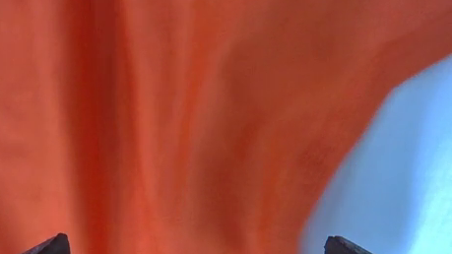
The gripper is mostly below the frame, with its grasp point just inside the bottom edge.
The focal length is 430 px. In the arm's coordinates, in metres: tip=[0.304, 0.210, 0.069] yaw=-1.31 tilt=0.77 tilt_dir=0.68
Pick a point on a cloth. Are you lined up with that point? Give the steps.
Cloth: at (122, 97)
Going straight down, the gripper lands at: (238, 213)
Offset right in the image ≈ -0.059 m
Offset up in the image ≈ 0.052 m
Image right, in the arm's axes = (cos(yaw), sin(yaw)) = (cos(-1.31), sin(-1.31)) = (0.258, -0.966)
Image up, in the arm's axes = (-sin(yaw), cos(yaw)) = (0.966, 0.258)
Move = offset right × image right + offset up × image up = -0.059 × (0.258, -0.966) + 0.052 × (0.966, 0.258) = (0.035, 0.070) m
New position = tip + move = (0.304, 0.210) + (0.035, 0.070) = (0.339, 0.280) m
Distance to move = √(0.035² + 0.070²) = 0.078 m
Lined up (within 0.02 m)? 0.078 ≥ 0.02, so no
